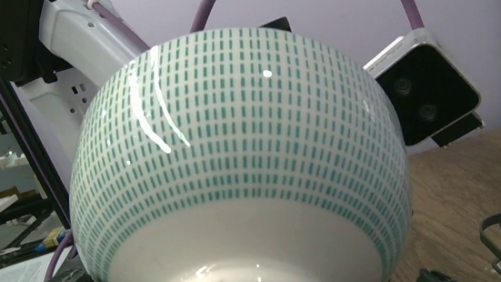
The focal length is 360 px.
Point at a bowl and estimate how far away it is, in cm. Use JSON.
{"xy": [241, 195], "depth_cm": 7.1}
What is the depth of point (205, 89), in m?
0.075
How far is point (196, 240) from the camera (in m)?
0.073
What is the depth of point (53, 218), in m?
1.006
